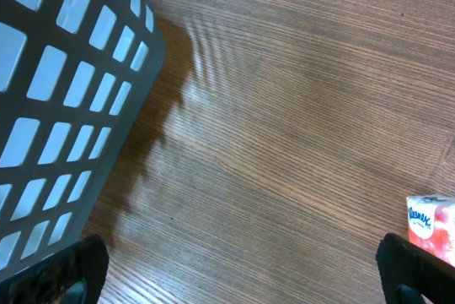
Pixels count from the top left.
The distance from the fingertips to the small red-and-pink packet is 14.3cm.
